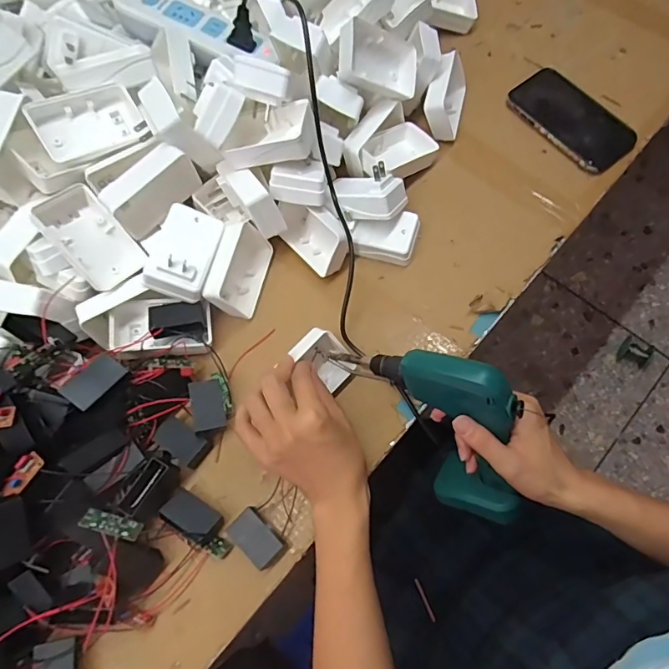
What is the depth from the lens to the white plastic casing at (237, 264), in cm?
48.6
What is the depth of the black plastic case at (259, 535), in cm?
42.1
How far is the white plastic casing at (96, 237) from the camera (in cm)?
45.4
